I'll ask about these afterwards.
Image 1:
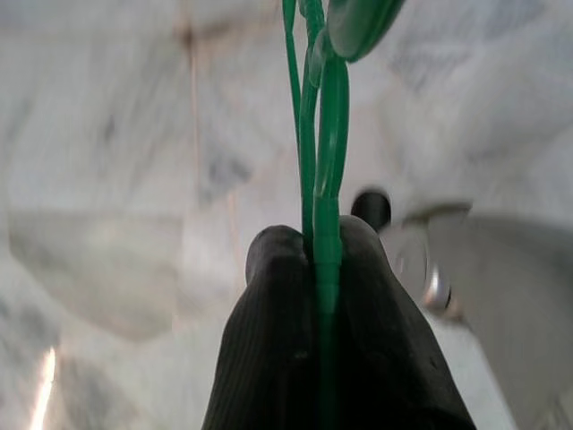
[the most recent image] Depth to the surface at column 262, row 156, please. Close to 63.6 centimeters.
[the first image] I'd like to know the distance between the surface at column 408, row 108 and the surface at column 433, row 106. Estimated: 4.3 centimeters.
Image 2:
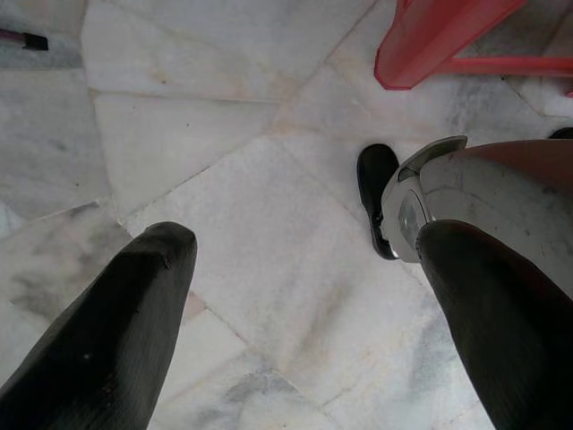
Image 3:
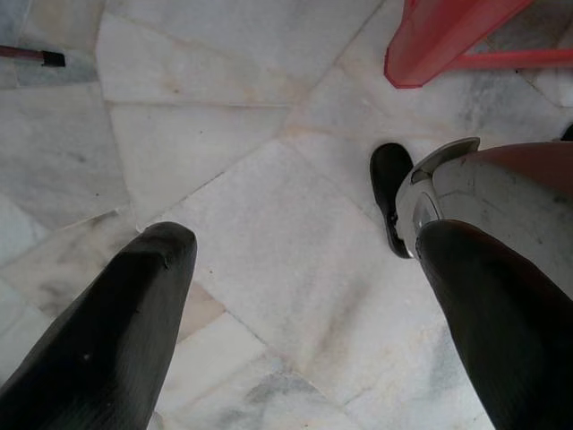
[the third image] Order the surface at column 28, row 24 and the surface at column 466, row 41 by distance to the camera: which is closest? Looks like the surface at column 466, row 41.
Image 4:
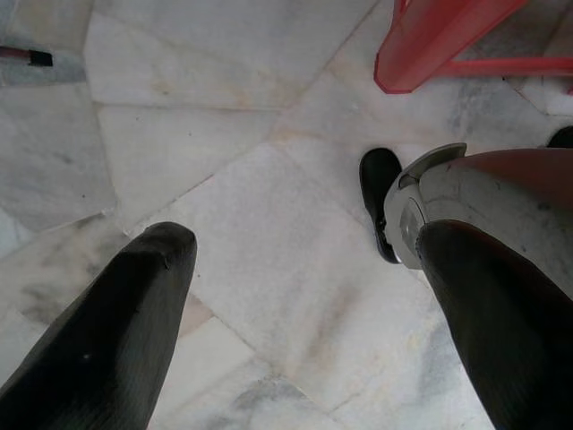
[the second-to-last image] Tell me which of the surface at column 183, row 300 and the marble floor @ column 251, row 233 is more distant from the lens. The marble floor @ column 251, row 233, it's more distant.
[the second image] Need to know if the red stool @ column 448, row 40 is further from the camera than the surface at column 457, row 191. yes
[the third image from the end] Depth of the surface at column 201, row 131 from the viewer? Estimated at 62.3 centimeters.
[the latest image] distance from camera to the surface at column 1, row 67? Roughly 64.3 centimeters.
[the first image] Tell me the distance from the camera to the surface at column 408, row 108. About 61.5 centimeters from the camera.
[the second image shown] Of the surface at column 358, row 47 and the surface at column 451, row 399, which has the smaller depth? The surface at column 358, row 47 sits closer.
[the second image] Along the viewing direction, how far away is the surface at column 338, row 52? Estimated at 58.2 centimeters.
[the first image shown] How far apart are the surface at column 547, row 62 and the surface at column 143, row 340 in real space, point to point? Looks like 86.8 centimeters.
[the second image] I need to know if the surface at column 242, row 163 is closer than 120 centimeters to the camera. yes
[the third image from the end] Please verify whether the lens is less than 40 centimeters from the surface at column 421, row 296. no
